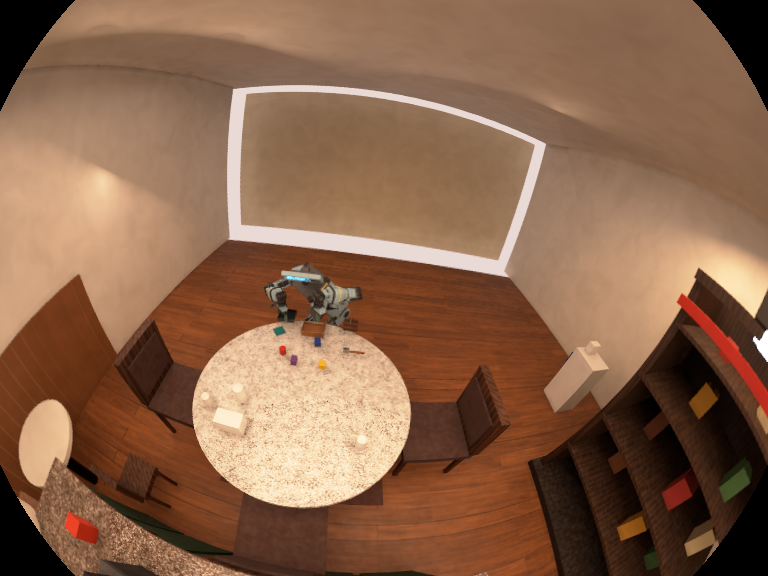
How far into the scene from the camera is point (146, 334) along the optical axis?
1270 millimetres

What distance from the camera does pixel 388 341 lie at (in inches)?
122.50

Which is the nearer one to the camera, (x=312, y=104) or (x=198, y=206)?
(x=198, y=206)

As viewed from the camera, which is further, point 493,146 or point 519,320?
point 493,146

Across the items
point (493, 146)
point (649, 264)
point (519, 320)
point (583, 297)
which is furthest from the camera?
point (493, 146)

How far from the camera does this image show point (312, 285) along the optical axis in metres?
2.043

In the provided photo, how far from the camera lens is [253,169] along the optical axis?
4824 mm

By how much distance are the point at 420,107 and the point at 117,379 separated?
6.631 meters

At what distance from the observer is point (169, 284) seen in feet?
9.629

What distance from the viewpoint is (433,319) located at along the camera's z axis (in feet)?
11.987

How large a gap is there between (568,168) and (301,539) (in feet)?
19.549

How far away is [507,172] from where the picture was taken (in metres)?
5.063

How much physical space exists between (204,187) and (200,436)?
13.556 feet

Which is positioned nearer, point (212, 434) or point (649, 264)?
point (212, 434)

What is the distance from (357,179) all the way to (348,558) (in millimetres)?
5907

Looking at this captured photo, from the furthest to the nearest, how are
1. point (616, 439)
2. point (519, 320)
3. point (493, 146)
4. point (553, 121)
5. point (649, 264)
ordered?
point (493, 146) > point (519, 320) > point (553, 121) > point (649, 264) > point (616, 439)

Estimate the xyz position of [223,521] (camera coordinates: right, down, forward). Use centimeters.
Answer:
(-117.9, 171.6, 102.7)

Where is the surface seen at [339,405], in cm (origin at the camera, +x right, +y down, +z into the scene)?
(-27.4, 72.3, 143.8)

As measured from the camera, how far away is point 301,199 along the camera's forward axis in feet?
17.418

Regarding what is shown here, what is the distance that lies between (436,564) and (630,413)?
1.970 m

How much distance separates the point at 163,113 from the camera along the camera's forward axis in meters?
1.848

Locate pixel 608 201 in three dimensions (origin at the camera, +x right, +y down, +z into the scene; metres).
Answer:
(3.442, -1.326, 2.668)

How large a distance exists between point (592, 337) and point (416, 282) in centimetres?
314.9
